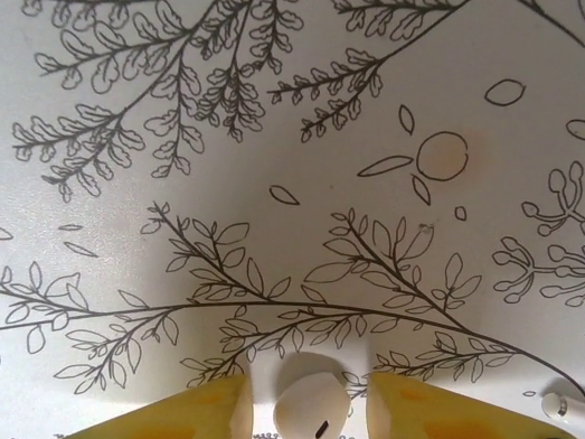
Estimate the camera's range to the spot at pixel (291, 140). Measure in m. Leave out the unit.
0.072
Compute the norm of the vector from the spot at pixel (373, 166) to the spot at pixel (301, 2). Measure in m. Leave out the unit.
0.028
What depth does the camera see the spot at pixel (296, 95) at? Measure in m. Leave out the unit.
0.069
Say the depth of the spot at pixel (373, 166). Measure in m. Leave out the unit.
0.074
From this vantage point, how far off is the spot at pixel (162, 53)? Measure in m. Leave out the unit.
0.065
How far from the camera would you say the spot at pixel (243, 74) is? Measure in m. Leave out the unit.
0.067
